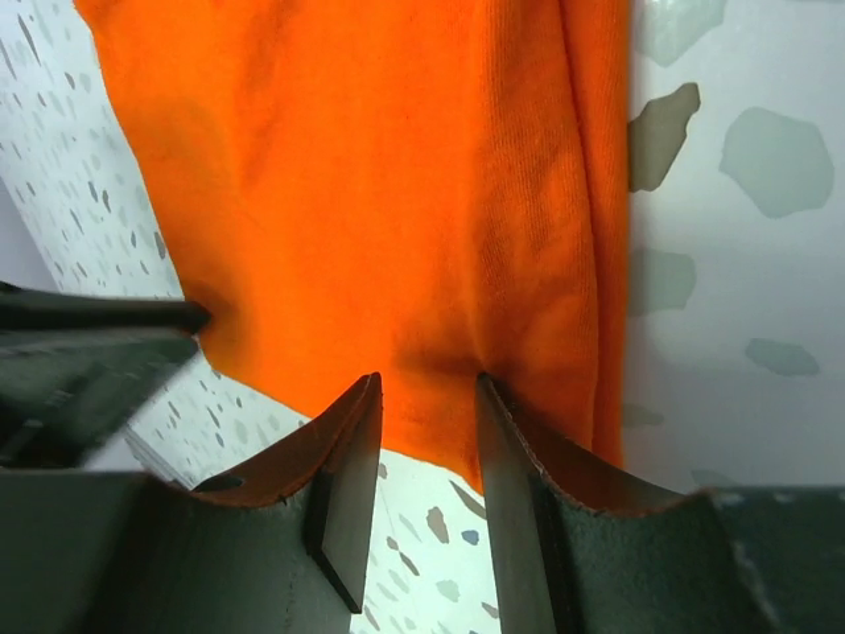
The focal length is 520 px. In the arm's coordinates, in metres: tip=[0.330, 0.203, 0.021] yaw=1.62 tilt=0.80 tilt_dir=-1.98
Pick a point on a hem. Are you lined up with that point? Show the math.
Hem: at (431, 447)
Going straight down, the gripper lands at: (441, 378)
Error right in the picture ≈ -0.001 m
Error up in the picture ≈ -0.027 m
Picture right, in the arm's axes = (cos(yaw), sin(yaw)) = (cos(1.62), sin(1.62)) = (-0.049, 0.999)
Picture up, in the arm's axes = (-sin(yaw), cos(yaw)) = (-0.999, -0.049)
Move = error right · picture right + error up · picture up = -0.001 · (-0.049, 0.999) + (-0.027) · (-0.999, -0.049) = (0.027, 0.000) m
Target = tip + move = (0.330, 0.203) + (0.027, 0.000) = (0.357, 0.203) m
Distance to move = √(0.027² + 0.000²) = 0.027 m
Lined up (within 0.02 m)? 0.027 ≥ 0.02, so no
